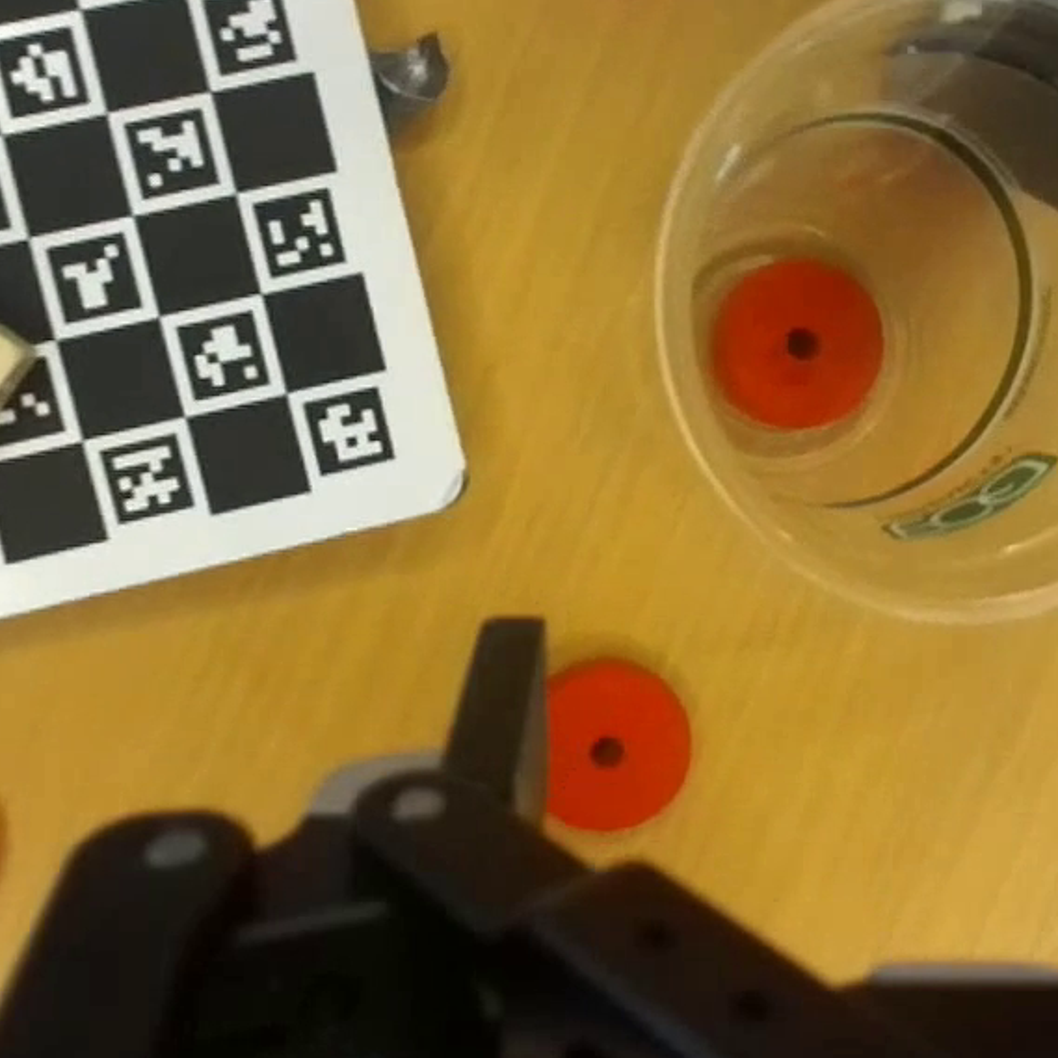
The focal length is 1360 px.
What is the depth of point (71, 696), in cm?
28.0
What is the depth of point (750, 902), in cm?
30.8
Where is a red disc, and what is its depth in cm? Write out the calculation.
Location: (798, 328)
Endpoints: (798, 259), (798, 428)
Size in the image = 428 - 259 = 169 px
Physical size ~ 3.7 cm
Distance = focal length * physical size / size in the image = 1360 * 3.7 / 169 = 29.8 cm
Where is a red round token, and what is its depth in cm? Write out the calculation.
Location: (618, 718)
Endpoints: (619, 661), (619, 830)
Size in the image = 830 - 661 = 169 px
Physical size ~ 3.6 cm
Distance = focal length * physical size / size in the image = 1360 * 3.6 / 169 = 29.0 cm
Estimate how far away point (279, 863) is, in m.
0.113
